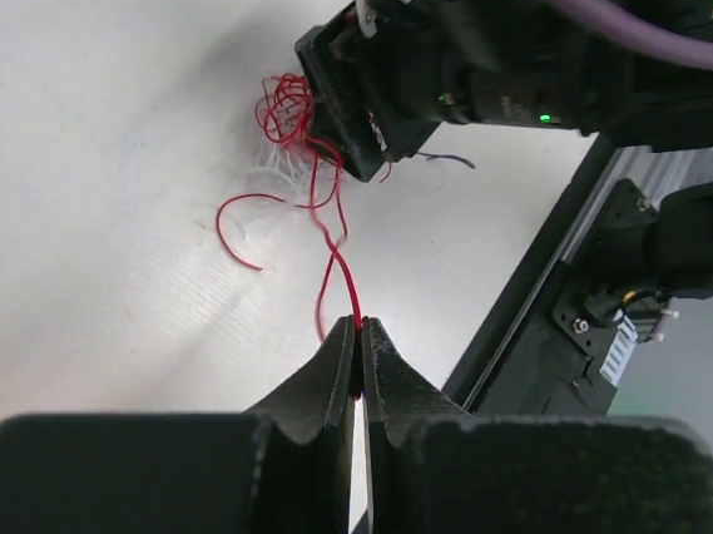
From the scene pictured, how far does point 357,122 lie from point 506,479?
28.9cm

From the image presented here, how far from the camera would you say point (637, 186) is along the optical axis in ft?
1.760

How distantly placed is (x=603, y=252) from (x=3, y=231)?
1.618 ft

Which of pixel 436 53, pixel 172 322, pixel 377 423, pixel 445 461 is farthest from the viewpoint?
pixel 172 322

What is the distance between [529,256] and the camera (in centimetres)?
47.4

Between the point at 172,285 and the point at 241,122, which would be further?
the point at 241,122

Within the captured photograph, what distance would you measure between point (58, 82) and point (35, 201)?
0.271 ft

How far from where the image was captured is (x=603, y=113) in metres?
0.214

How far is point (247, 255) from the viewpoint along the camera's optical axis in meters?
0.363

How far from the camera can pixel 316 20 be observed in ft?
1.350

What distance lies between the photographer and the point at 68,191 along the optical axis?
32.1 centimetres

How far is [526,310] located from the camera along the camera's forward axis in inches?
18.24

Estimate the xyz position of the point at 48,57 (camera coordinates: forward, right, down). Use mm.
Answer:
(327, -205, -139)

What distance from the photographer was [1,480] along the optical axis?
31 mm

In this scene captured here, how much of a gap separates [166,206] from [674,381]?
1.786ft

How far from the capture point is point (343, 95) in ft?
0.941

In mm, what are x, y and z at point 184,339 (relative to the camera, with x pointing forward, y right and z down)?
(338, -118, 49)

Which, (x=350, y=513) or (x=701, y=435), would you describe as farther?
(x=701, y=435)

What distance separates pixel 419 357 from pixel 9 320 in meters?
0.289

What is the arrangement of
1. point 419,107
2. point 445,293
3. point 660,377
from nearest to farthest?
1. point 419,107
2. point 445,293
3. point 660,377

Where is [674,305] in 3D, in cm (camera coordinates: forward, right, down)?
(54.5, 36.0, 4.3)

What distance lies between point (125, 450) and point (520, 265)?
18.46 inches
